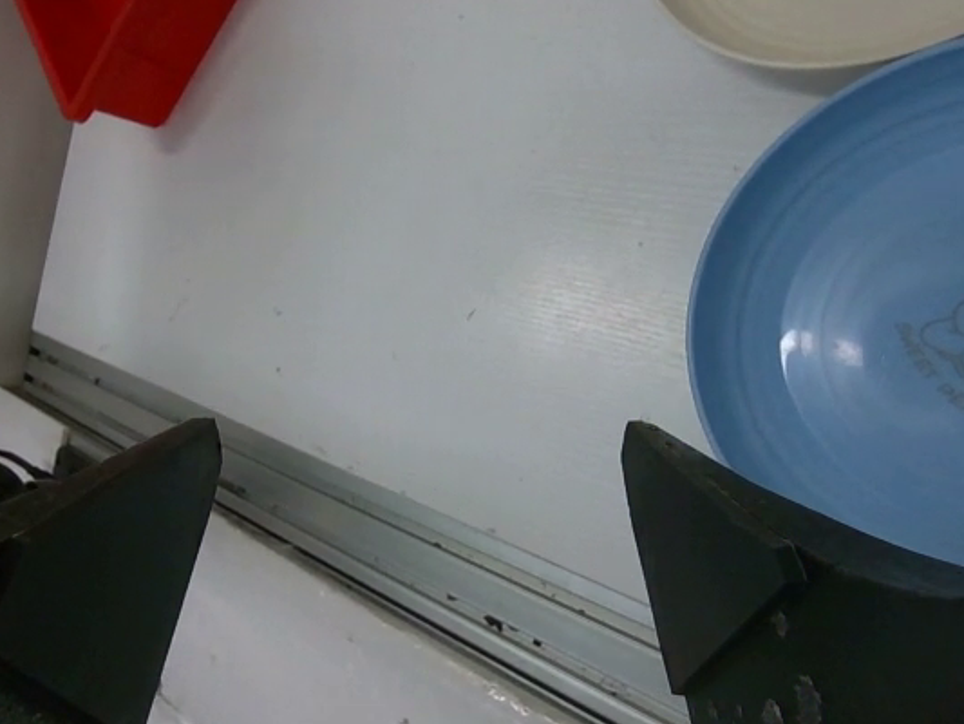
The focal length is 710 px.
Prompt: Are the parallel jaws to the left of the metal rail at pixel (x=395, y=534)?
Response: nope

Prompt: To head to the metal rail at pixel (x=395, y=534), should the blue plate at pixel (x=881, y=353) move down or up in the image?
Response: down

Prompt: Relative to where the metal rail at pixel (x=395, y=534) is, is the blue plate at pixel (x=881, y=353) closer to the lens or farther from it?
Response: closer

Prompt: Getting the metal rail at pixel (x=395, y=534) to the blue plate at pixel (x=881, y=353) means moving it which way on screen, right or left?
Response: right

